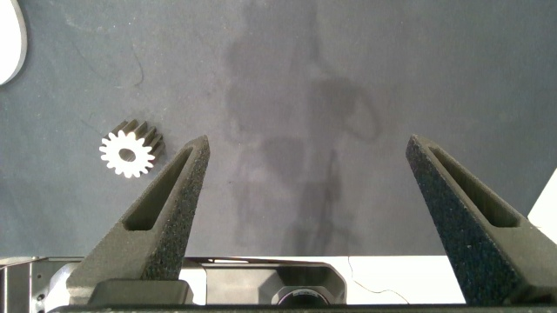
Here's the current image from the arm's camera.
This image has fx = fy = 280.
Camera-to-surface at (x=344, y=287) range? about 18.2 in
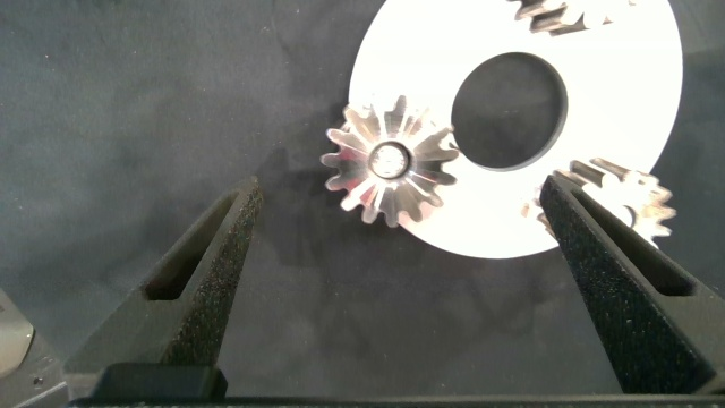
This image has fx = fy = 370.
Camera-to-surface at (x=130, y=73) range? about 6.4 in
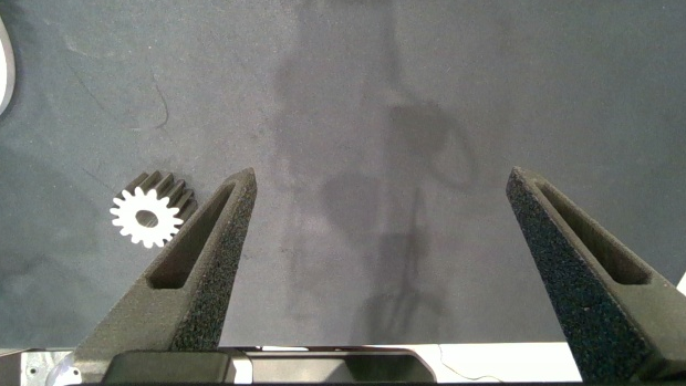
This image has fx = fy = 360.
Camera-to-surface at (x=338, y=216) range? about 11.7 in
